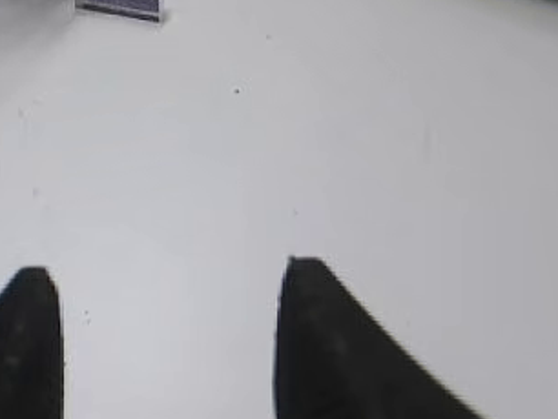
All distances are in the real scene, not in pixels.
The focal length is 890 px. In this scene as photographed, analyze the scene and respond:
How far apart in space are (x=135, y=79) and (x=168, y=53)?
0.082 feet

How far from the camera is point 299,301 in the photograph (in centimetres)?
10.7

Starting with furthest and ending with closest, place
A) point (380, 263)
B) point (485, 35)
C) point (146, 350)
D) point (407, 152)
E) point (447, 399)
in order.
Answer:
1. point (485, 35)
2. point (407, 152)
3. point (380, 263)
4. point (146, 350)
5. point (447, 399)

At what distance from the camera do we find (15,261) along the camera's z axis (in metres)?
0.376

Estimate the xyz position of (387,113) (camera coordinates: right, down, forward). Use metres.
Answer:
(0.053, -0.047, 0.446)

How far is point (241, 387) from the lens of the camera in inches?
14.01

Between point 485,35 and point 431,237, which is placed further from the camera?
point 485,35

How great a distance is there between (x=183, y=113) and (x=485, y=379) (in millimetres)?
181

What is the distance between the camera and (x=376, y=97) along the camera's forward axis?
45.1cm

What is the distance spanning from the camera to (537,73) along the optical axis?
1.549 feet

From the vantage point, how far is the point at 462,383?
1.205 ft

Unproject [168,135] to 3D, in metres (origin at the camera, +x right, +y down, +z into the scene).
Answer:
(-0.053, -0.035, 0.424)

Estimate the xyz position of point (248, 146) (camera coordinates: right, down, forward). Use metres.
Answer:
(-0.014, -0.030, 0.425)

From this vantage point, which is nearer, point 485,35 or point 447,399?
point 447,399

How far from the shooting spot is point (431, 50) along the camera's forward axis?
47.5 centimetres

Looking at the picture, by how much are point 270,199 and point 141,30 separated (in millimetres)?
126

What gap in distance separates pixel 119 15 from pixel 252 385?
0.219 meters

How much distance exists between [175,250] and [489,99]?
181 millimetres

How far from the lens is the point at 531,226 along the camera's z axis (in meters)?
0.414

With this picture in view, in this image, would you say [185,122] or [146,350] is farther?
[185,122]

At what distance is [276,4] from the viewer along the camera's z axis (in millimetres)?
485

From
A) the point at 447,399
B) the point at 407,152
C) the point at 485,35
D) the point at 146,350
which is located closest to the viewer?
the point at 447,399

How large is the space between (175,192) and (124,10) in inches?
4.80
